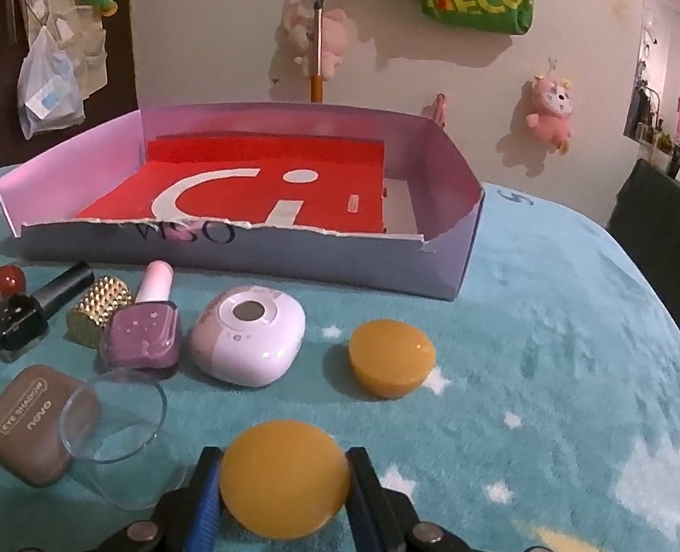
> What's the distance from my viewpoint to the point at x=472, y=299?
229 mm
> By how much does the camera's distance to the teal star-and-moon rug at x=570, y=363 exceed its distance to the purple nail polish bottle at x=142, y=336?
40 mm
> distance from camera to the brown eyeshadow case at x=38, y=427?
106 mm
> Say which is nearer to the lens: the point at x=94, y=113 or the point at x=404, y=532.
The point at x=404, y=532
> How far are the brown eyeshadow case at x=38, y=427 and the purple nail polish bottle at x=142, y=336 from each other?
60 mm
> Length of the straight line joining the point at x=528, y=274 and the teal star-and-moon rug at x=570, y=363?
89 mm
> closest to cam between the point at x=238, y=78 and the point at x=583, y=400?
The point at x=583, y=400
